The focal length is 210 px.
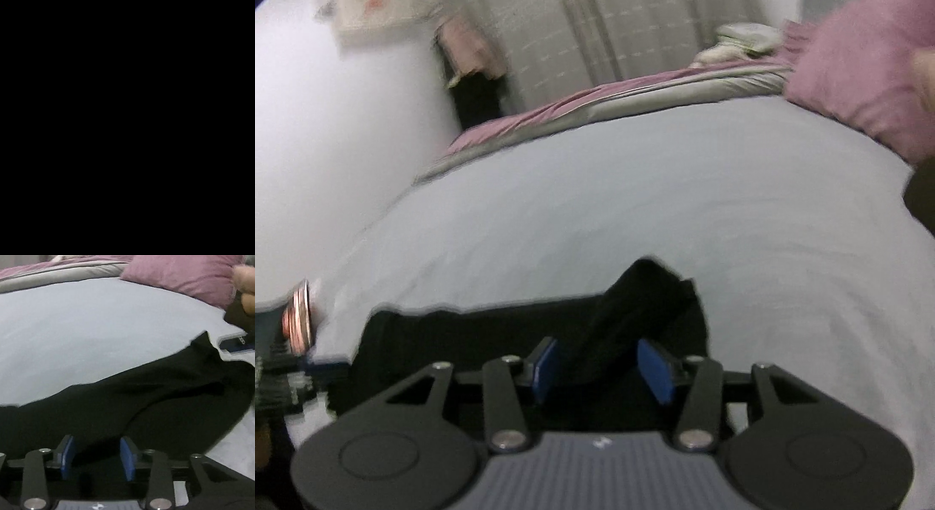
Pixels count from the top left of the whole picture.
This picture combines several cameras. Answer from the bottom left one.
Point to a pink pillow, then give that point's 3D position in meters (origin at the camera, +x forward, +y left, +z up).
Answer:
(190, 264), at (0.724, -0.264, 0.464)

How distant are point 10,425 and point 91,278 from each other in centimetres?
106.8

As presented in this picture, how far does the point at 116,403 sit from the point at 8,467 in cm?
15.7

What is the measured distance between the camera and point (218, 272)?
2.150 ft

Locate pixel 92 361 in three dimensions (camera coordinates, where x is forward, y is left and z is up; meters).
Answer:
(0.349, 0.058, 0.035)

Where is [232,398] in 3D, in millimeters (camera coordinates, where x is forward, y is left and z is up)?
(258, -140, -20)

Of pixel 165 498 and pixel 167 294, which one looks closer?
pixel 165 498

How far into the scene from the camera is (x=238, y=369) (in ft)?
0.993

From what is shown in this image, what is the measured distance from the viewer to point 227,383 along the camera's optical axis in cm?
28.0

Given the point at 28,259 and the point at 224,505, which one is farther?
the point at 28,259

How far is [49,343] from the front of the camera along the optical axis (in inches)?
15.75

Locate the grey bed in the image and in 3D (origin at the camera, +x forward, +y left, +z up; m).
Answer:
(9, 352), at (0.365, 0.227, 0.061)

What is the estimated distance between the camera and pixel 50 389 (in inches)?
11.19

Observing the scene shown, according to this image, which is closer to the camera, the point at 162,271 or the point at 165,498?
the point at 165,498

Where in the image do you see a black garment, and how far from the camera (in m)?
(124, 404), 0.230 m

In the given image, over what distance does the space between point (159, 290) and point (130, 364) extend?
2.097 feet

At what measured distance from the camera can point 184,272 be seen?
0.753 meters

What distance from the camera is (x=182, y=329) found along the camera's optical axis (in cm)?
49.3

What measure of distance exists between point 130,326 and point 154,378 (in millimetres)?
246

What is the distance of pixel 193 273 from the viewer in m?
0.724
